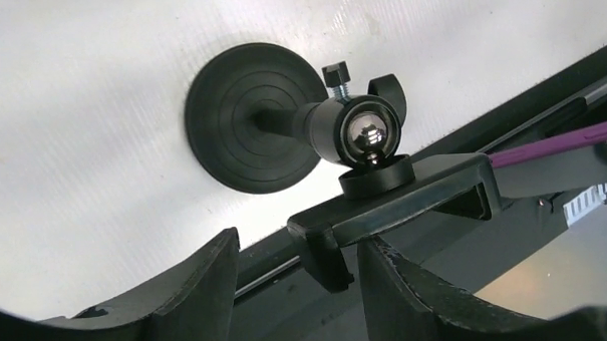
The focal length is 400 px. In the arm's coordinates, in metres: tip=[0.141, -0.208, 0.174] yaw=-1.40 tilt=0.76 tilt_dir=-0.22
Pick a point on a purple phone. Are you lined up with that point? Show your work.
Purple phone: pixel (604, 131)
Going straight down, the gripper lands at: (297, 236)
Offset right in the picture ~ 0.125 m
Offset up in the picture ~ 0.038 m
Picture right, in the arm's axes = (cos(yaw), sin(yaw)) = (cos(-1.40), sin(-1.40)) = (0.170, -0.985)
Picture up, in the arm's axes = (-sin(yaw), cos(yaw)) = (0.985, 0.170)
Move = offset right * picture right + offset up * picture up = 0.125 * (0.170, -0.985) + 0.038 * (0.985, 0.170) = (0.059, -0.117) m
New position = tip + move = (0.141, -0.208) + (0.059, -0.117) = (0.200, -0.325) m
Length of the move = sqrt(0.059**2 + (-0.117)**2) = 0.131 m
Lined up (within 0.02 m)? 0.131 >= 0.02, so no
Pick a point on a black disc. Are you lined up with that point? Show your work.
Black disc: pixel (252, 78)
Going straight down, the gripper lands at: (297, 236)
Offset right in the picture ~ 0.018 m, ignoring height (the point only appears left of the landing spot because of the viewpoint)
Offset up in the picture ~ 0.071 m
Picture right, in the arm's axes = (cos(yaw), sin(yaw)) = (cos(-1.40), sin(-1.40)) = (0.170, -0.985)
Picture up, in the arm's axes = (-sin(yaw), cos(yaw)) = (0.985, 0.170)
Move = offset right * picture right + offset up * picture up = 0.018 * (0.170, -0.985) + 0.071 * (0.985, 0.170) = (0.073, -0.006) m
New position = tip + move = (0.141, -0.208) + (0.073, -0.006) = (0.214, -0.214) m
Length of the move = sqrt(0.073**2 + (-0.006)**2) = 0.073 m
Lined up (within 0.02 m)? 0.073 >= 0.02, so no
